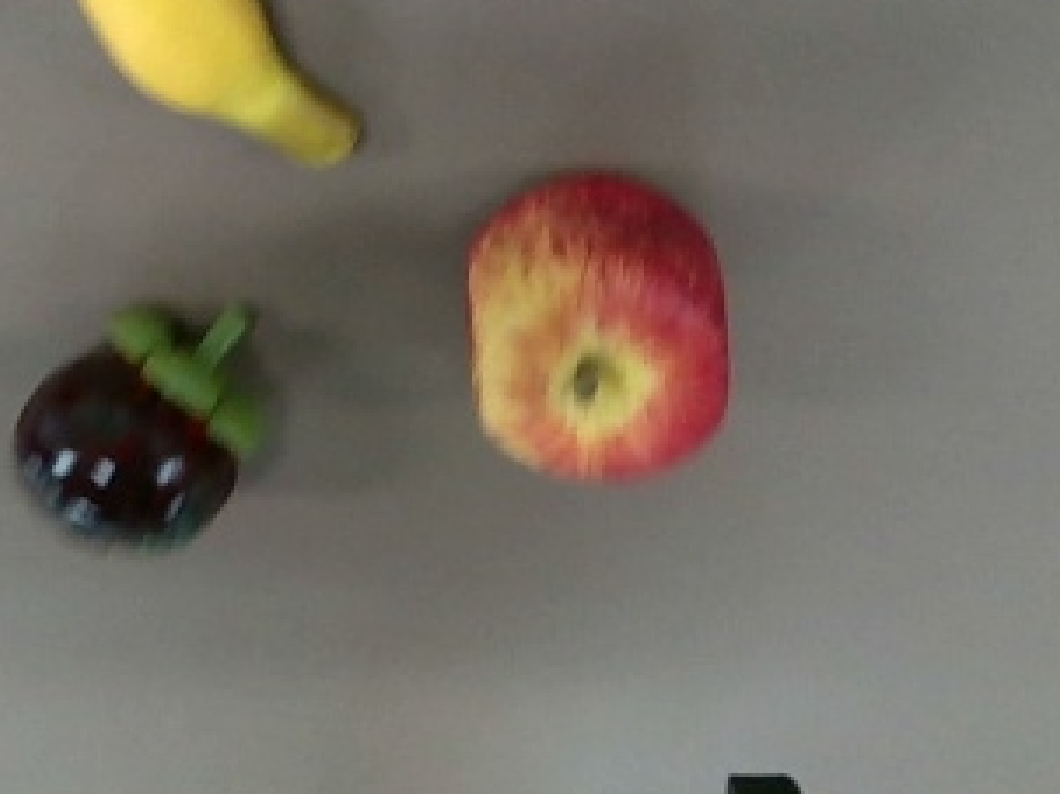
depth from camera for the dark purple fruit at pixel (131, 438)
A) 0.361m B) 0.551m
A
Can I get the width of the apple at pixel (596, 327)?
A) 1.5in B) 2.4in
B
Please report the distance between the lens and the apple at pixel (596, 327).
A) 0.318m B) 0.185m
A
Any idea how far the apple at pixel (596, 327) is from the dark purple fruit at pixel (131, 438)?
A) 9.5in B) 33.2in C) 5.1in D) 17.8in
C
